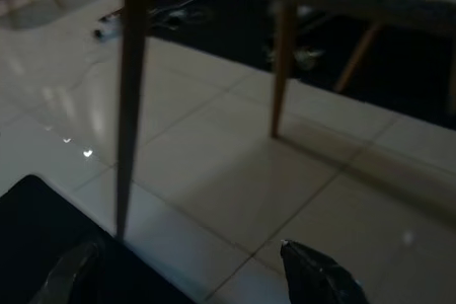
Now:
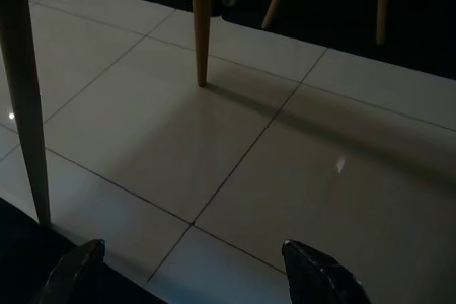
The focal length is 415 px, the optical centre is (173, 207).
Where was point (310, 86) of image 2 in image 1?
[378, 146]
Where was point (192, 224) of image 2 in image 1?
[252, 256]
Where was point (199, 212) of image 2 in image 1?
[259, 246]
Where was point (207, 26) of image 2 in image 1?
[283, 86]
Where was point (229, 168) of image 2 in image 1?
[292, 211]
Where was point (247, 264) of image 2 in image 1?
hidden
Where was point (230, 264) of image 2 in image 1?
[284, 297]
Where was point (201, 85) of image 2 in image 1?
[272, 136]
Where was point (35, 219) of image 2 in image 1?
[112, 235]
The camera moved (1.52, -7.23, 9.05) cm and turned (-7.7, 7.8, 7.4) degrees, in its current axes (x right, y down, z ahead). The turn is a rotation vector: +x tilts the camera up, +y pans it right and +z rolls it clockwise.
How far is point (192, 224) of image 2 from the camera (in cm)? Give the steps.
Same point in image 1: (252, 256)
Lens distortion: small
Corrected for the turn = (252, 256) rotated by (7.7, -7.8, -7.4) degrees = (196, 193)
Parallax in y = 193 − 224 = -31 px
Pixels from centre = 193 − 207 = -14 px
Depth = (focal length × move down − pixels from centre × move ahead) / parallax = (415 × (-7.23) − (-14) × 9.05) / (-31) = (-3000.45 − (-126.7)) / (-31) = -2873.75 / (-31) = 92.7 cm
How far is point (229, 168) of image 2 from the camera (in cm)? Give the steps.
Same point in image 1: (292, 211)
Lens distortion: small
Corrected for the turn = (292, 211) rotated by (7.7, -7.8, -7.4) degrees = (230, 144)
Parallax in y = 144 − 168 = -24 px
Pixels from centre = 144 − 207 = -63 px
Depth = (focal length × move down − pixels from centre × move ahead) / parallax = (415 × (-7.23) − (-63) × 9.05) / (-24) = (-3000.45 − (-570.15)) / (-24) = -2430.3 / (-24) = 101.3 cm
